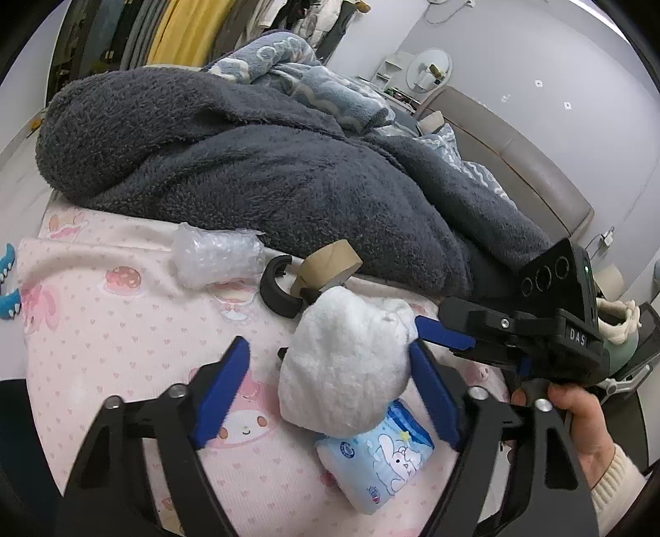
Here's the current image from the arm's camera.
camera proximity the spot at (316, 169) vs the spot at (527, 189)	spot at (316, 169)
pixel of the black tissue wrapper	Black tissue wrapper not visible
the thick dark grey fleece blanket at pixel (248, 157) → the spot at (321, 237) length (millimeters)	91
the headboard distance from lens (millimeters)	1243
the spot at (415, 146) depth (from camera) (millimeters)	338
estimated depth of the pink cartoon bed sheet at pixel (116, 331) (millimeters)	106
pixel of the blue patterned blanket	(297, 70)
